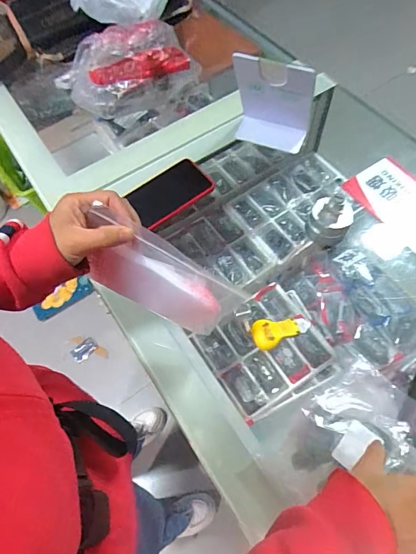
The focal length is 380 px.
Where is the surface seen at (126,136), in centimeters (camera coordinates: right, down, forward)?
(-17.3, -30.0, 80.4)

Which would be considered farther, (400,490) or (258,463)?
(258,463)

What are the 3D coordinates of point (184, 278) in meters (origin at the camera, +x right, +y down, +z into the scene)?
(-0.023, 0.002, 0.369)

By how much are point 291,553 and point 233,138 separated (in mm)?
536

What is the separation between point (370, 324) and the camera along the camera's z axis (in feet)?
2.333

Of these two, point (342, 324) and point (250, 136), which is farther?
point (342, 324)

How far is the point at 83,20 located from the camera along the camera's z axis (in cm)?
62.7

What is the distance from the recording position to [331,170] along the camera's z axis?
0.766m

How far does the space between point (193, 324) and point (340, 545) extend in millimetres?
228

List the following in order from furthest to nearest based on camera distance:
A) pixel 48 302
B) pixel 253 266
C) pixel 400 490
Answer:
pixel 48 302 → pixel 253 266 → pixel 400 490

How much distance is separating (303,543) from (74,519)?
166mm

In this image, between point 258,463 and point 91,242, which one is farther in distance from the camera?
point 258,463

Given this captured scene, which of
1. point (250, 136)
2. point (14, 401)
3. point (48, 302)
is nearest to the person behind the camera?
point (14, 401)

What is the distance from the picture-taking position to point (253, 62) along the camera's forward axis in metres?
0.490

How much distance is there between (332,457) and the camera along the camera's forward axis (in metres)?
0.382

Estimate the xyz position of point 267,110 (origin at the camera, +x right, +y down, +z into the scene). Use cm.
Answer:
(9.5, -26.5, 59.8)

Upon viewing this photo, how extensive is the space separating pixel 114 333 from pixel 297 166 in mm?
896

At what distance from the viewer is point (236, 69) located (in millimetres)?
518

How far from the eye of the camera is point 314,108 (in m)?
0.736

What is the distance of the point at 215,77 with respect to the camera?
1295 millimetres

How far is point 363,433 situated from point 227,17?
0.823 meters

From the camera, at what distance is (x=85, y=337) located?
4.413 ft

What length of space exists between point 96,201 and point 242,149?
542mm
